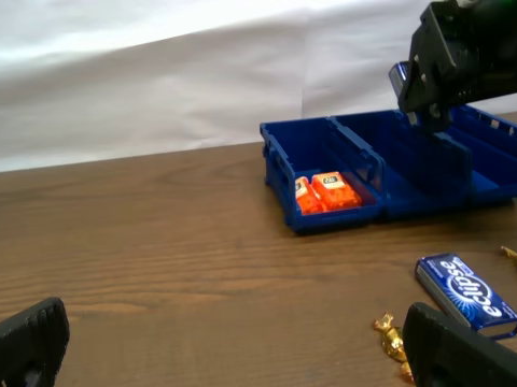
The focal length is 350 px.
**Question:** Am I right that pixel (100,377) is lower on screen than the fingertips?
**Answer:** yes

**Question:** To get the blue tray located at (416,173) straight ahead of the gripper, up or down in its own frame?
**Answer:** down

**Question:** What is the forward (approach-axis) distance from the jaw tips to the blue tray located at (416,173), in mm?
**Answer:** 364

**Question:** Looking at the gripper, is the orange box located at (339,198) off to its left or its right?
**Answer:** right

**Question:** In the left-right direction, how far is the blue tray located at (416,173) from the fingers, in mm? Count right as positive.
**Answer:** +223

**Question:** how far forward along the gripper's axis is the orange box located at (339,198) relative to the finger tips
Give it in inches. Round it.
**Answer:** 11

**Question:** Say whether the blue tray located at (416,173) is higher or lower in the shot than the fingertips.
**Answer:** higher

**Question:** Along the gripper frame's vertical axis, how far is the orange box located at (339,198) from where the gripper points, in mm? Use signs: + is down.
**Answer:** +108

